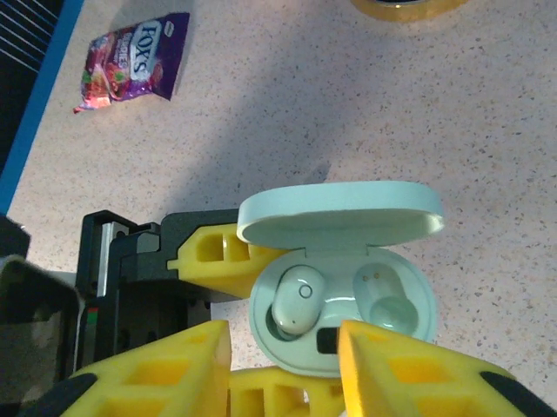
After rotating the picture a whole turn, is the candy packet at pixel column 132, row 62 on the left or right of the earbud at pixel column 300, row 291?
Left.
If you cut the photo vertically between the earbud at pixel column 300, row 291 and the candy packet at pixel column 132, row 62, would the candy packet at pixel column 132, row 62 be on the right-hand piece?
No.
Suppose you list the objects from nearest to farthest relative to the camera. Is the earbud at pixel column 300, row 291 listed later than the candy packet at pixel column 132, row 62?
No.
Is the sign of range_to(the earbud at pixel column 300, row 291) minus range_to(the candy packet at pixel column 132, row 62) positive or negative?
Negative.
